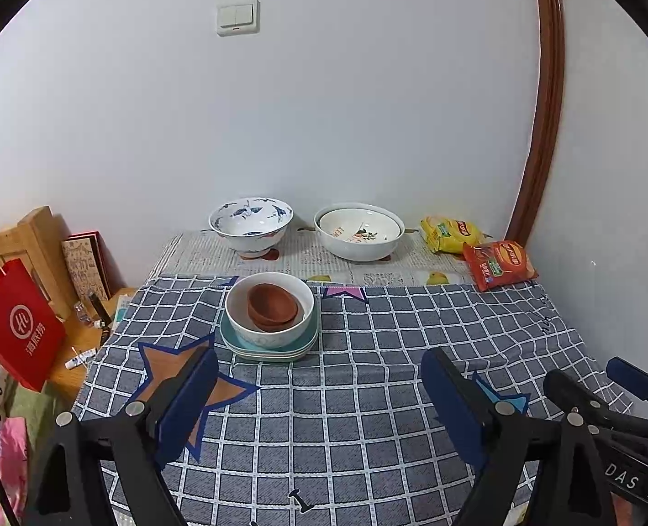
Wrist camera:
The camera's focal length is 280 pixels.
Which is nearer in depth, pixel (289, 474) or pixel (148, 97)? Reply in plain English.

pixel (289, 474)

Compute the norm of the vector from pixel (525, 124) to pixel (128, 107). Reply in plain English.

approx 104.5 centimetres

Which is closer to the camera if you compare pixel (128, 107) and pixel (317, 367)? Reply in plain English.

Pixel (317, 367) is closest.

Quick check: how far is pixel (148, 97) from pixel (225, 338)? Reply in plain English.

About 58.3 centimetres, straight-line.

